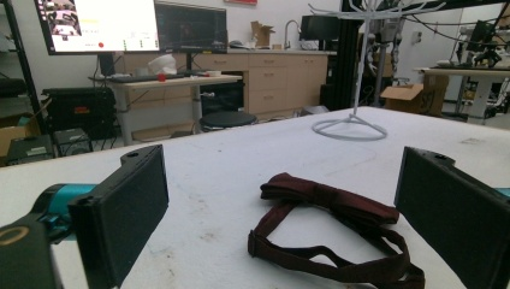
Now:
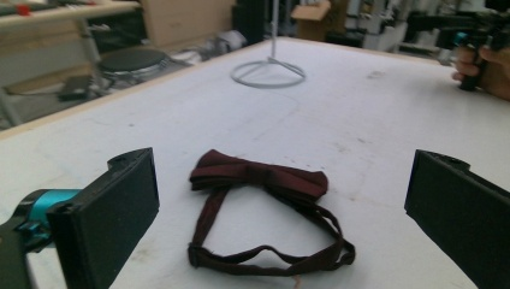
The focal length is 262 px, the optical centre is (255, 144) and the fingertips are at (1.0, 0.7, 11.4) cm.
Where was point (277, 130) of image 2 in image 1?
[350, 171]
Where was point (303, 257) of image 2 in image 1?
[360, 263]
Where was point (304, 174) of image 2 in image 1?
[374, 202]
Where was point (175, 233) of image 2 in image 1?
[239, 228]
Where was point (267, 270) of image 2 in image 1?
[319, 264]
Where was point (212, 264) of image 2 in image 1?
[268, 251]
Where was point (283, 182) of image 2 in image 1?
[349, 202]
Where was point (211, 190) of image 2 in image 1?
[278, 201]
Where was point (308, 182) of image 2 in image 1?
[376, 208]
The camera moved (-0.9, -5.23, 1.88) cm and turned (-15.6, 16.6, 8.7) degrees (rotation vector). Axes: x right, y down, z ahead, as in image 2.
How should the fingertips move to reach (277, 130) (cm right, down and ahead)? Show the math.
In image 1: (350, 171)
Lens distortion: small
With the camera's turn undone = (350, 171) rotated by (15.6, -16.6, -8.7) degrees = (268, 91)
Parallax in y = 91 - 130 = -39 px
Pixels from centre = 91 - 144 = -53 px
Depth = (focal length * move down - pixels from centre * move ahead) / parallax = (262 * (-5.23) - (-53) * 1.88) / (-39) = (-1370.26 - (-99.64)) / (-39) = -1270.62 / (-39) = 32.6 cm
Right of the camera = (x - centre x) * depth / focal length = (277 - 255) * 32.6 / 262 = 2.7 cm
Down from the camera = (y - centre y) * depth / focal length = (130 - 144) * 32.6 / 262 = -1.7 cm
Offset = (right, down, depth) - fingertips = (2.7, -1.7, 32.6) - (1.0, 0.7, 11.4) = (1.7, -2.4, 21.2) cm
Between the fingers? no
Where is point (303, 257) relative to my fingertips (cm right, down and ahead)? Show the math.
In image 1: (360, 263)
Lens distortion: small
With the camera's turn undone = (360, 263) rotated by (15.6, -16.6, -8.7) degrees = (284, 170)
Parallax in y = 170 - 257 = -87 px
Pixels from centre = 170 - 144 = 26 px
Depth = (focal length * move down - pixels from centre * move ahead) / parallax = (262 * (-5.23) - 26 * 1.88) / (-87) = (-1370.26 - 48.88) / (-87) = -1419.14 / (-87) = 16.3 cm
Right of the camera = (x - centre x) * depth / focal length = (303 - 255) * 16.3 / 262 = 3.0 cm
Down from the camera = (y - centre y) * depth / focal length = (257 - 144) * 16.3 / 262 = 7.0 cm
Offset = (right, down, depth) - fingertips = (3.0, 7.0, 16.3) - (1.0, 0.7, 11.4) = (2.0, 6.3, 4.9) cm
Between the fingers? no
